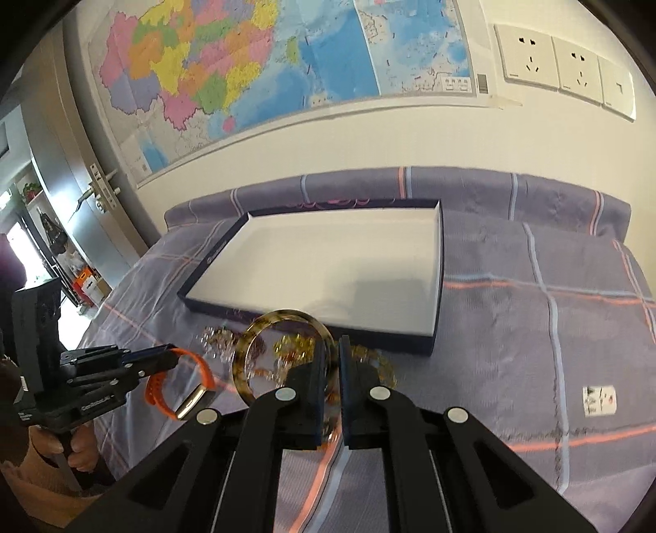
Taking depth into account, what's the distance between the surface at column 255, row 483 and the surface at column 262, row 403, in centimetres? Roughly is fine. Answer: That's roughly 3 cm.
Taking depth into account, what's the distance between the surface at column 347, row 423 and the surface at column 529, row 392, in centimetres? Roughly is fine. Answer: That's roughly 16 cm.
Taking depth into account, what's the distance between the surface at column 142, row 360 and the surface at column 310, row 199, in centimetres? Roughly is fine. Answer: That's roughly 35 cm.
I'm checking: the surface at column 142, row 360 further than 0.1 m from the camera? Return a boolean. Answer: True
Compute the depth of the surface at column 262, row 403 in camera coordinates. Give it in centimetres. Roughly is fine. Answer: The depth is 7 cm.
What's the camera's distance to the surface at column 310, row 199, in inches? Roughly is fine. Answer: Approximately 16 in.
